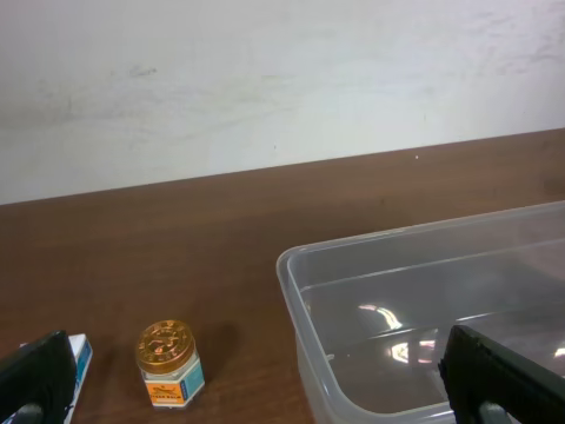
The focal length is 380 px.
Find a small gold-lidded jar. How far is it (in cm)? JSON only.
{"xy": [168, 360], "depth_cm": 25.1}
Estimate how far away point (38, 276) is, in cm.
41.6
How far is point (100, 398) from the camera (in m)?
0.28
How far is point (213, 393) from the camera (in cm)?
27.6
